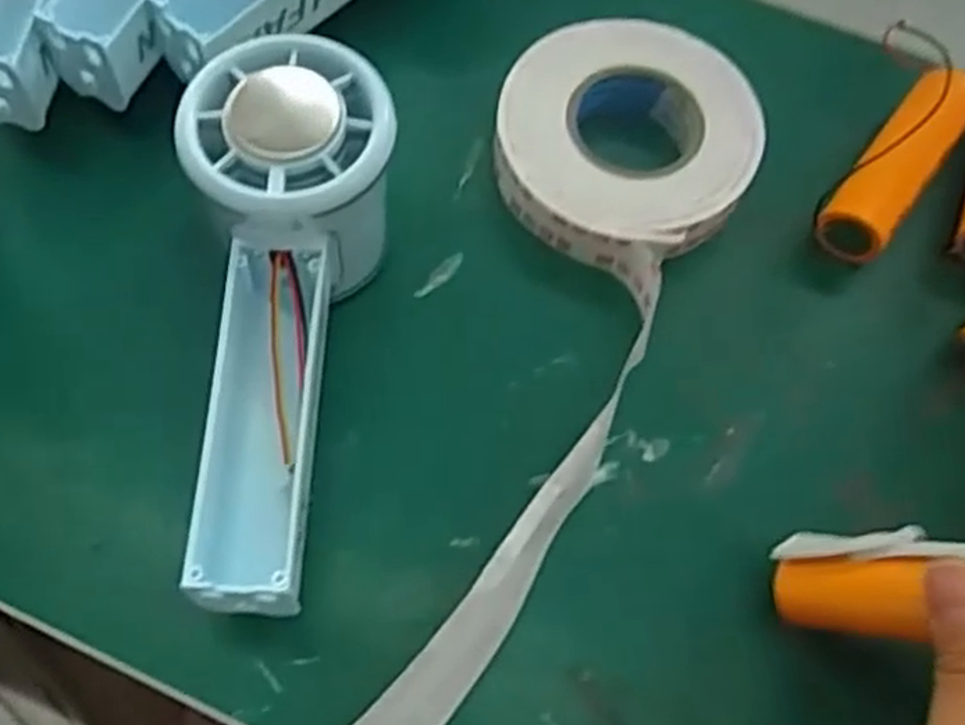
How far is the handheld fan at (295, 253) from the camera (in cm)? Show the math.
Edge pixels: (283, 33), (283, 615)
True size ~ 15.7 cm
Apparent size = 615 - 33 = 582 px
Focal length ~ 950 px
Distance = focal length * true size / apparent size = 950 * 15.7 / 582 = 25.6 cm
